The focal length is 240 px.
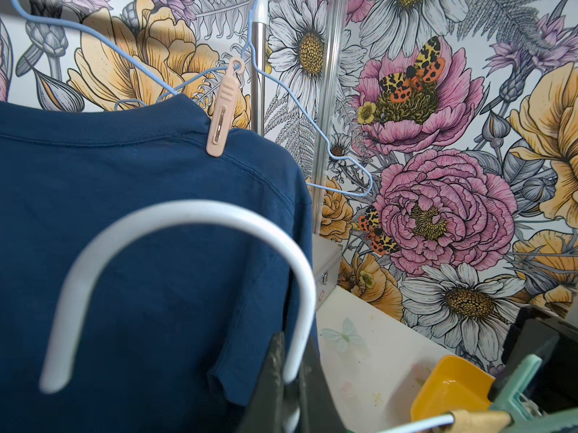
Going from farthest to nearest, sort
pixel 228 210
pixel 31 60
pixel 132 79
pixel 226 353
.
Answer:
pixel 132 79 > pixel 31 60 > pixel 226 353 > pixel 228 210

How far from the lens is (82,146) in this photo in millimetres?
192

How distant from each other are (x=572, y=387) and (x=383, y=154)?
60.5cm

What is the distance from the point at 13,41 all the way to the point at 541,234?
95.9 centimetres

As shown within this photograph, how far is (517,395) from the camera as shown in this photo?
0.548ft

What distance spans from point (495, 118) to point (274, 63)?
528 mm

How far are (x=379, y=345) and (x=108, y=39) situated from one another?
0.846 meters

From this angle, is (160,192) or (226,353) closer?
(160,192)

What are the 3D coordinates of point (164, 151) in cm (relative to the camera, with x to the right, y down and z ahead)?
(-10.1, -5.0, 19.9)

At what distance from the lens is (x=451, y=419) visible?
0.158m

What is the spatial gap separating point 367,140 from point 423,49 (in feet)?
0.803

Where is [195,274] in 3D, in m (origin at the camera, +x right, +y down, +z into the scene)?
(-0.092, 0.054, 0.245)

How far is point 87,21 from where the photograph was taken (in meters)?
0.346

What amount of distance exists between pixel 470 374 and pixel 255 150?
70.4cm

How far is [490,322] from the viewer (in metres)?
0.636

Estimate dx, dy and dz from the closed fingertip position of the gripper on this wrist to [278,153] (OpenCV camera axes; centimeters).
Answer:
(-1.0, -9.7, 10.4)

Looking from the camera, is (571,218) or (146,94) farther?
(571,218)

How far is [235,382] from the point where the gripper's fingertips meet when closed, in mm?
197

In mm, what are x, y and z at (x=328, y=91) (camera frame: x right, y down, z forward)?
(128, -373, 762)

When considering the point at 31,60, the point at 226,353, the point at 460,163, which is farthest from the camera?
the point at 460,163

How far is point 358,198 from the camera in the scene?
81.0 cm

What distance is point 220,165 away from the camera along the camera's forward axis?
0.205 m

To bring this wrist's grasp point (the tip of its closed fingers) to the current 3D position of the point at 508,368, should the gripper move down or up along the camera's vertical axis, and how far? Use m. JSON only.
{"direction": "down", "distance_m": 0.063}

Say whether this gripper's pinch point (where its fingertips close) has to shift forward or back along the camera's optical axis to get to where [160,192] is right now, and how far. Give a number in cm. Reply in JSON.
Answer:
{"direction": "forward", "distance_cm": 11.3}

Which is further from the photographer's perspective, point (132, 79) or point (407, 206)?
point (407, 206)

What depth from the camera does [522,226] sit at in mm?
545

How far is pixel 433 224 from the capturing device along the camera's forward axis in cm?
67.1
